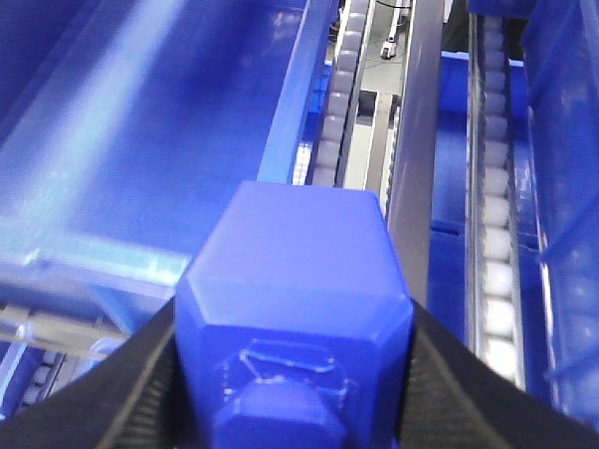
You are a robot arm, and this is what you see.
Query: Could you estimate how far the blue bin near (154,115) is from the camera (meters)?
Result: 0.52
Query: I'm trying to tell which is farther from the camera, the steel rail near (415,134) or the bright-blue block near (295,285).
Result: steel rail
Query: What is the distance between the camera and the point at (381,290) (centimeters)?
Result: 9
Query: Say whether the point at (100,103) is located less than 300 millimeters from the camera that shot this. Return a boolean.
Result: False
